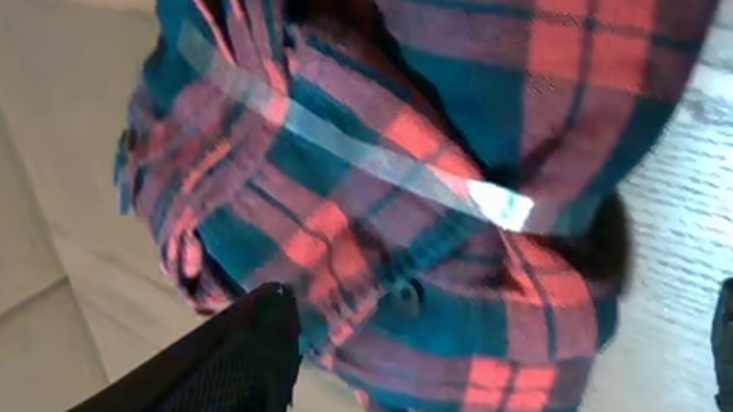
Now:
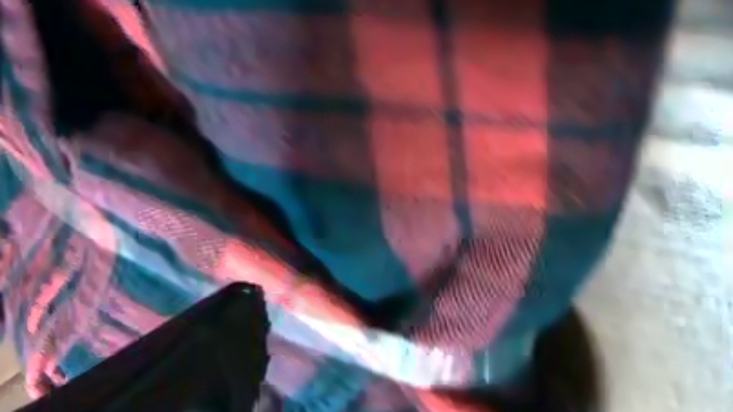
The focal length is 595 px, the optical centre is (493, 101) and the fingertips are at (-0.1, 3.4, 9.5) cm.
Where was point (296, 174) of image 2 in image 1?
[466, 61]
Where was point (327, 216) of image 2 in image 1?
[481, 92]
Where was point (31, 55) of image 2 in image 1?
out of view
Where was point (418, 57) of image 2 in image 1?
out of view
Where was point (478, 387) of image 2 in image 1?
[557, 235]
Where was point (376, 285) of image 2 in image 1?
[499, 151]
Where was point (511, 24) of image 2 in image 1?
out of view
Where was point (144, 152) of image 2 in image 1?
[349, 40]
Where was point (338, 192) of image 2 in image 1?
[495, 74]
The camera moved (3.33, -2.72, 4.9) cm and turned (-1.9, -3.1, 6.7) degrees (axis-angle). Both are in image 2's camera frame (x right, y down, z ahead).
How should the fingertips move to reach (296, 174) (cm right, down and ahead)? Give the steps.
In image 1: (466, 61)
Lens distortion: small
Corrected for the turn = (466, 61) rotated by (1.9, 3.1, -6.7) degrees = (492, 43)
Shift in x = 492 − 296 = 196 px
Pixels from centre = 492 − 493 = -1 px
Depth = (focal length × move right − pixels from centre × move ahead) / shift = (595 × 3.33 − (-1) × 4.9) / 196 = (1981.35 − (-4.9)) / 196 = 1986.25 / 196 = 10.1 cm
Right of the camera = (x − centre x) × depth / focal length = (296 − 493) × 10.1 / 595 = -3.3 cm
Down from the camera = (y − centre y) × depth / focal length = (174 − 101) × 10.1 / 595 = 1.2 cm
From the fingertips = (right, down, depth) − fingertips = (-3.3, 1.2, 10.1) − (-0.1, 3.4, 9.5) = (-3.2, -2.2, 0.6) cm
Between the fingers? maybe
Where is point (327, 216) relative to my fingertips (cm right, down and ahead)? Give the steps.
In image 1: (481, 92)
Lens distortion: small
Corrected for the turn = (481, 92) rotated by (1.9, 3.1, -6.7) degrees = (511, 72)
Shift in x = 511 − 327 = 184 px
Pixels from centre = 511 − 493 = 18 px
Depth = (focal length × move right − pixels from centre × move ahead) / shift = (595 × 3.33 − 18 × 4.9) / 184 = (1981.35 − 88.2) / 184 = 1893.15 / 184 = 10.3 cm
Right of the camera = (x − centre x) × depth / focal length = (327 − 493) × 10.3 / 595 = -2.9 cm
Down from the camera = (y − centre y) × depth / focal length = (216 − 101) × 10.3 / 595 = 2.0 cm
From the fingertips = (right, down, depth) − fingertips = (-2.9, 2.0, 10.3) − (-0.1, 3.4, 9.5) = (-2.8, -1.4, 0.8) cm
Between the fingers? maybe
